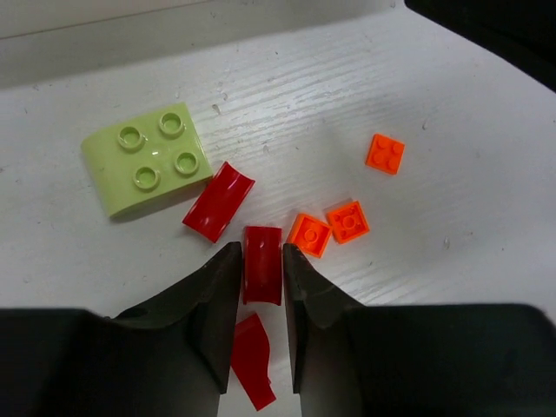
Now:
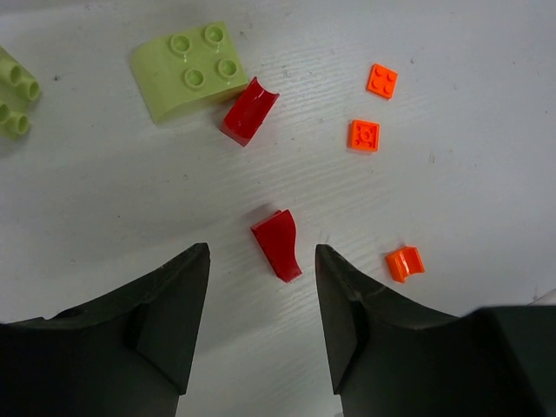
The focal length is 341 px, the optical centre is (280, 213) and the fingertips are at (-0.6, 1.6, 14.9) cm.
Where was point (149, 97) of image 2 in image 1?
[100, 193]
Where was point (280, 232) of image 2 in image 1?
[251, 350]
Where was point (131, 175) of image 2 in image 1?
[82, 279]
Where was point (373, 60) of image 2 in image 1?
[375, 129]
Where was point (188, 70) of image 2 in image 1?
[138, 168]
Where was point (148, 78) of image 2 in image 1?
[97, 173]
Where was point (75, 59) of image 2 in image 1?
[20, 147]
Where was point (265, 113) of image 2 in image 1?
[238, 204]
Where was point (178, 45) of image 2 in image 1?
[127, 138]
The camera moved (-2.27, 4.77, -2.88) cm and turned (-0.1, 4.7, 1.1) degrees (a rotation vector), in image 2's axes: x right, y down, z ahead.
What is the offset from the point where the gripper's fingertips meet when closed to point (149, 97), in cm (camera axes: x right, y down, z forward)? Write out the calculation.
Same point in image 1: (100, 193)
Lens distortion: small
With the camera's turn undone = (100, 193) rotated by (0.1, -4.7, -1.1) degrees = (62, 195)
Parallax in y = 195 - 97 = 98 px
Pixels from centre = 195 - 213 = -18 px
Depth = (focal length * move down - pixels from centre * move ahead) / parallax = (341 * 4.77 - (-18) * (-2.88)) / 98 = (1626.57 - 51.84) / 98 = 1574.73 / 98 = 16.1 cm
Right of the camera = (x - centre x) * depth / focal length = (149 - 280) * 16.1 / 341 = -6.2 cm
Down from the camera = (y - centre y) * depth / focal length = (97 - 213) * 16.1 / 341 = -5.5 cm
Offset = (right, down, depth) - fingertips = (-6.2, -5.5, 16.1) - (-0.6, 1.6, 14.9) = (-5.6, -7.1, 1.2) cm
Between the fingers? no
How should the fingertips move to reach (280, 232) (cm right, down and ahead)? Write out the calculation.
Same point in image 1: (251, 350)
Lens distortion: small
With the camera's turn undone = (251, 350) rotated by (0.1, -4.7, -1.1) degrees = (225, 351)
Parallax in y = 351 - 232 = 119 px
Pixels from centre = 351 - 213 = 138 px
Depth = (focal length * move down - pixels from centre * move ahead) / parallax = (341 * 4.77 - 138 * (-2.88)) / 119 = (1626.57 - (-397.44)) / 119 = 2024.01 / 119 = 17.0 cm
Right of the camera = (x - centre x) * depth / focal length = (280 - 280) * 17.0 / 341 = 0.0 cm
Down from the camera = (y - centre y) * depth / focal length = (232 - 213) * 17.0 / 341 = 0.9 cm
Offset = (right, down, depth) - fingertips = (0.0, 0.9, 17.0) - (-0.6, 1.6, 14.9) = (0.6, -0.7, 2.1) cm
Between the fingers? no
